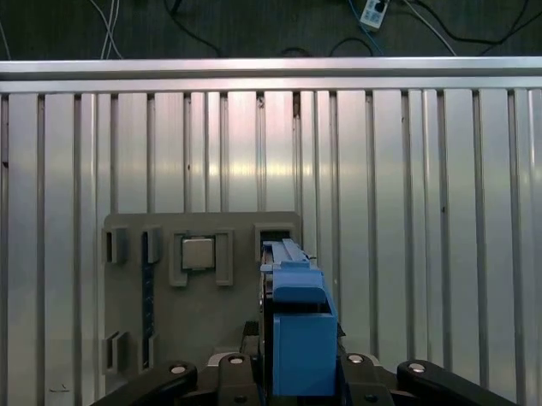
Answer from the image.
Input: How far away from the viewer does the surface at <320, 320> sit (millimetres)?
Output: 112 millimetres
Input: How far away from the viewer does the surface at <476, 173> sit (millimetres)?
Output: 381 millimetres
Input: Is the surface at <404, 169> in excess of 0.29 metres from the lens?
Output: yes
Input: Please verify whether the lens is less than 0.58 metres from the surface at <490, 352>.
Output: yes
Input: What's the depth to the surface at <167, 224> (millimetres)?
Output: 356 millimetres
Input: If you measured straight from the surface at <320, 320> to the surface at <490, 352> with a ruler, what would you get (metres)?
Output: 0.362 metres
